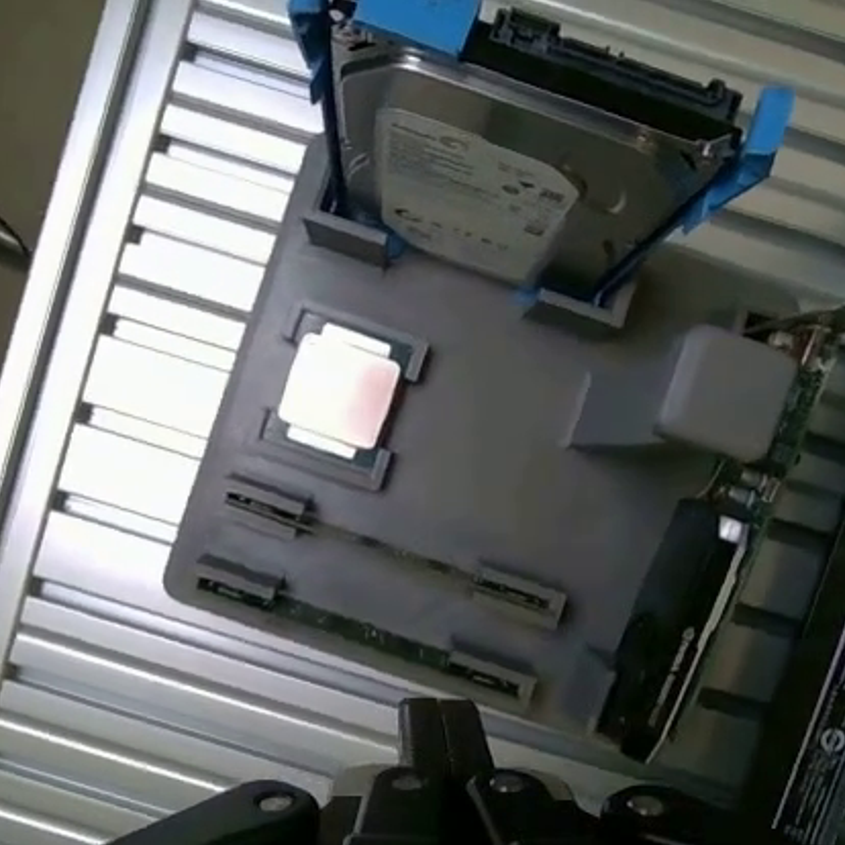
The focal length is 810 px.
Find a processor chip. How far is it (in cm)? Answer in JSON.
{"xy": [337, 388], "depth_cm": 32.3}
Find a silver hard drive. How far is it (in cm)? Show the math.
Location: (507, 170)
Edge pixels: (337, 112), (687, 201)
Size in pixels = √((687 − 337)² + (201 − 112)²) = 361 px
Physical size ≈ 9.8 cm
Depth = focal length × physical size / size in pixels = 810 × 9.8 / 361 = 22.0 cm
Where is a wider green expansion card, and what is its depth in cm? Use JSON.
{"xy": [701, 570], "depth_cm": 26.8}
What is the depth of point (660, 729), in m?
0.269
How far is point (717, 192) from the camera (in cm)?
20.1
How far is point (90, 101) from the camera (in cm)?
34.0
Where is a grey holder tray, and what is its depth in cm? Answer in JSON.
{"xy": [499, 454], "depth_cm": 33.7}
